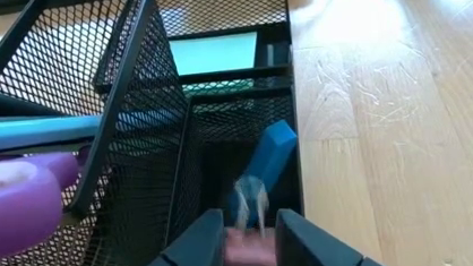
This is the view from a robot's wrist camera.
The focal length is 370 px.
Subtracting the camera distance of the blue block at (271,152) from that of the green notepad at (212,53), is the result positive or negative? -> positive
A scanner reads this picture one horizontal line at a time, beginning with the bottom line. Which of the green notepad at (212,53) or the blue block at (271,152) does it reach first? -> the blue block
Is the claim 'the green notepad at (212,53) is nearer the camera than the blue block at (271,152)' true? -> no
